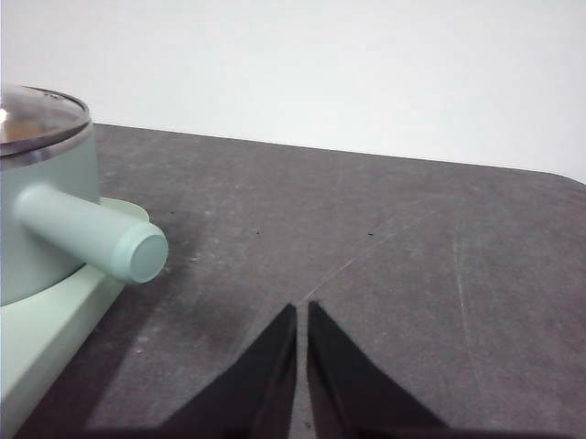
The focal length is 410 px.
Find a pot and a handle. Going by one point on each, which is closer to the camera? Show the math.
Pot: at (58, 229), depth ≈ 21.2 cm
Handle: at (116, 242), depth ≈ 19.2 cm
Compare the depths: 19.2 < 21.2
Closer to the camera: handle
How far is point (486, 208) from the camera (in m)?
0.570
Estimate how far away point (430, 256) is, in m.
0.442
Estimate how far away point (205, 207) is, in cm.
49.2
